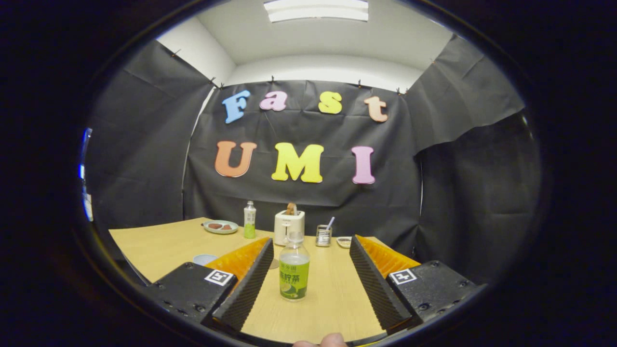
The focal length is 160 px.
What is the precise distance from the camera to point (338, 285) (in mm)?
317

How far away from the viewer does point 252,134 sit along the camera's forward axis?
1062 millimetres

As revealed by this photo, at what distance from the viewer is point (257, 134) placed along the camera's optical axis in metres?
1.062

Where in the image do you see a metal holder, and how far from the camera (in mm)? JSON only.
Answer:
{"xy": [323, 236], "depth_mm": 683}

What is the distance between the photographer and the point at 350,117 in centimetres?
107.0

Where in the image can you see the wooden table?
(164, 246)

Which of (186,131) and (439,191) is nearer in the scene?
(439,191)

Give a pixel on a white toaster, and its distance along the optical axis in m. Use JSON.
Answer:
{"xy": [288, 225], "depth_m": 0.626}

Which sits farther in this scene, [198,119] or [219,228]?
[198,119]

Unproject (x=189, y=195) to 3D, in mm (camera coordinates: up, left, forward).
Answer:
(-171, 983, 930)

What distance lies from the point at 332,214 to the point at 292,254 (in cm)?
74.9

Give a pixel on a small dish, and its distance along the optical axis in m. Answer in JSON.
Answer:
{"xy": [344, 241], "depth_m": 0.689}

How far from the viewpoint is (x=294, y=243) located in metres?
0.253

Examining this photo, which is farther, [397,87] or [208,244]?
[397,87]

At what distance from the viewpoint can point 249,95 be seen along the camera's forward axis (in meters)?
1.143

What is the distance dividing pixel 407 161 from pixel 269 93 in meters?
1.270

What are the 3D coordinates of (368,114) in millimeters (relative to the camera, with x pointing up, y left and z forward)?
(554, -427, 1061)

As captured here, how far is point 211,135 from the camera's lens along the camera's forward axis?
3.448 ft

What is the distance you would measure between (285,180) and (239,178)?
0.321 m

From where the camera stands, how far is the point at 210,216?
3.051ft

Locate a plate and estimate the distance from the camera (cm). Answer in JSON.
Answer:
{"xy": [220, 226], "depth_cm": 69.1}

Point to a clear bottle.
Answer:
[294,271]

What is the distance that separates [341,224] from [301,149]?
634mm
